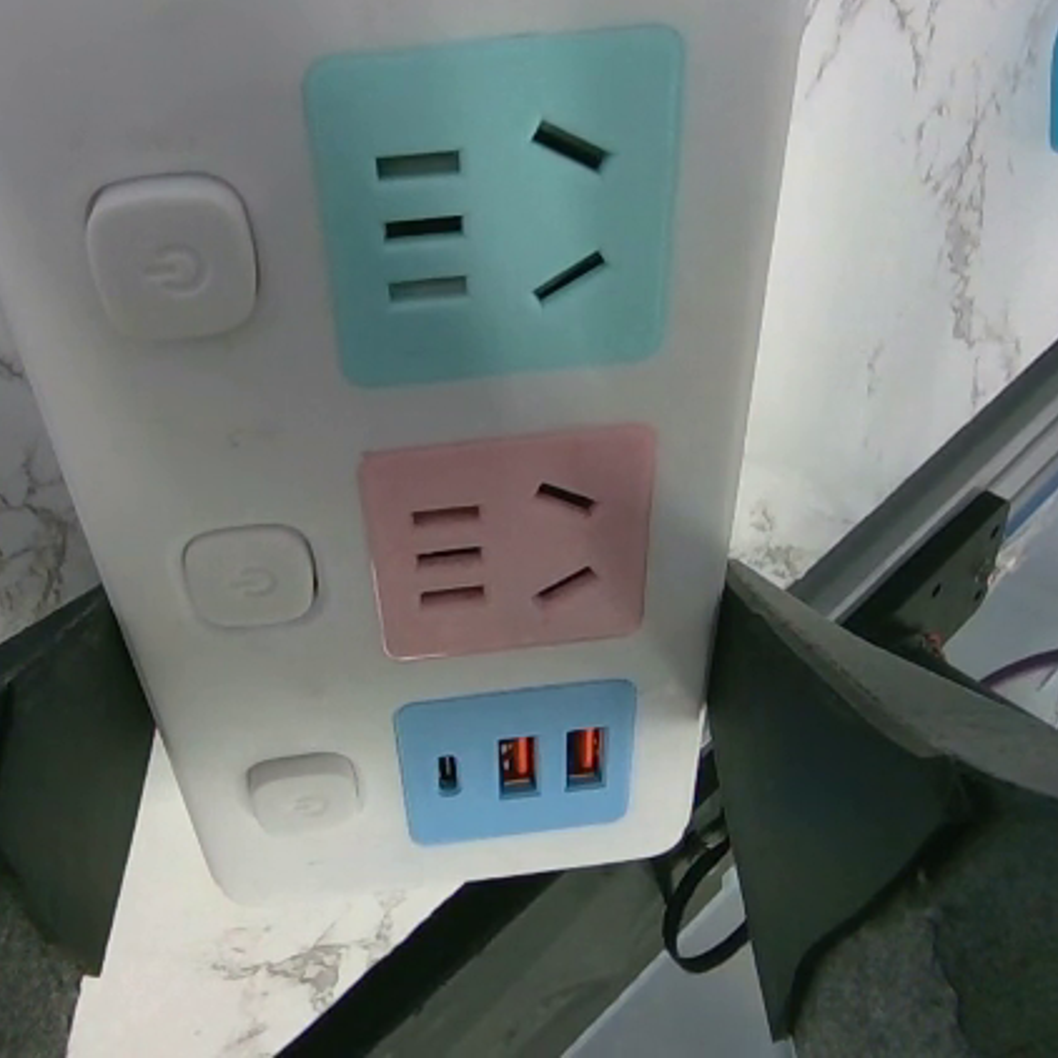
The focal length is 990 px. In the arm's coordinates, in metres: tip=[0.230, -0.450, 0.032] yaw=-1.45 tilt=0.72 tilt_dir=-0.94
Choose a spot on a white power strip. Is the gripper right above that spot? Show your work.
White power strip: pixel (377, 241)
Going straight down, the gripper lands at: (427, 583)
Offset right in the image ≈ -0.019 m
Offset up in the image ≈ 0.062 m
Image right, in the arm's axes = (cos(yaw), sin(yaw)) = (cos(-1.45), sin(-1.45)) = (0.121, -0.993)
Image up, in the arm's axes = (-sin(yaw), cos(yaw)) = (0.993, 0.121)
Move = offset right · image right + offset up · image up = -0.019 · (0.121, -0.993) + 0.062 · (0.993, 0.121) = (0.059, 0.026) m
Goal = tip + move = (0.230, -0.450) + (0.059, 0.026) = (0.289, -0.424) m
Length of the move = √(0.059² + 0.026²) = 0.064 m
Lined up (within 0.02 m)? 0.064 ≥ 0.02, so no
